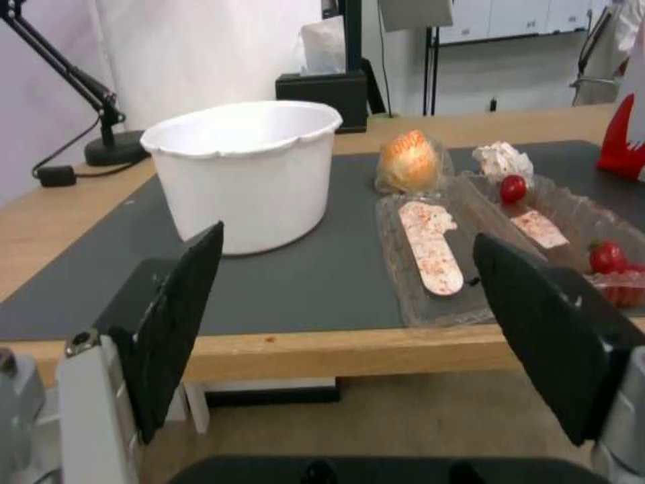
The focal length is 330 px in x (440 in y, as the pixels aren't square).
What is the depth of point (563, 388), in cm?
8.6
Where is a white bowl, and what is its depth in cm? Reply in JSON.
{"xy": [245, 168], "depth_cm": 30.5}
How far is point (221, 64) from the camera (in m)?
0.818
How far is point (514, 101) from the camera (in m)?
2.939
